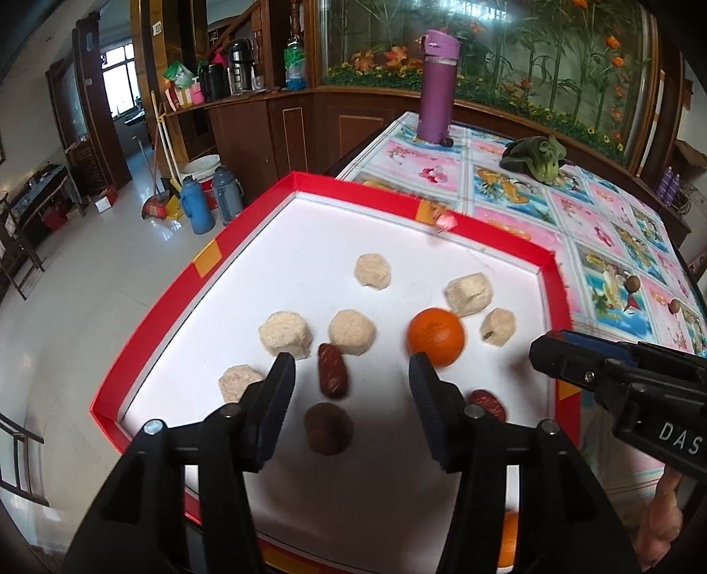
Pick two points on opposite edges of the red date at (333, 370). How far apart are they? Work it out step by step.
True span: about 1.5 cm
Edges: (318, 372), (348, 370)
Span in pixels = sqrt((348 - 318)^2 + (372 - 370)^2) = 30 px
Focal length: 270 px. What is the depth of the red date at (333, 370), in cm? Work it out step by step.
Distance = focal length * true span / span in pixels = 270 * 1.5 / 30 = 13.5 cm
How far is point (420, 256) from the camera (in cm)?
20.7
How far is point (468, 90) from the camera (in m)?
0.903
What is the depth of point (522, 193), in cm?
31.3
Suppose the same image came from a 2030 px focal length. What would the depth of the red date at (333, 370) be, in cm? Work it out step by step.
Distance = focal length * true span / span in pixels = 2030 * 1.5 / 30 = 101.5 cm
